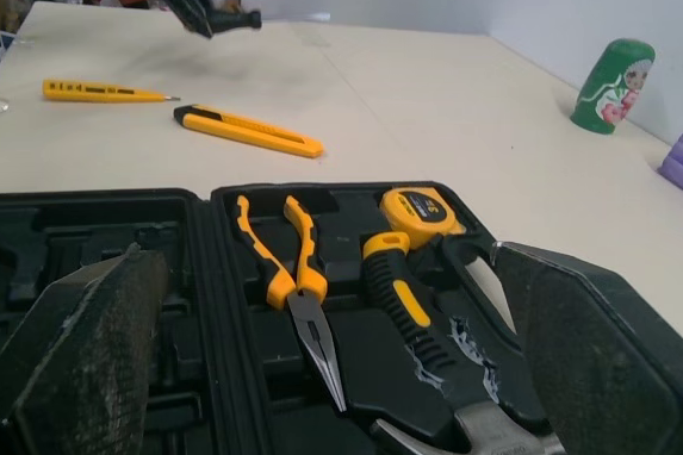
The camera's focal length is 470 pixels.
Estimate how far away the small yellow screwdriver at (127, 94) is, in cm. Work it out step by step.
True span ≈ 12.7 cm
Endpoints: (43, 89), (179, 98)
Apparent span = sqrt((179 - 43)^2 + (98 - 89)^2) = 136 px
Depth = focal length * true span / apparent span = 470 * 12.7 / 136 = 43.9 cm
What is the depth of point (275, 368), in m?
0.221
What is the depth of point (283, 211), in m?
0.329
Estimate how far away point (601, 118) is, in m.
0.574
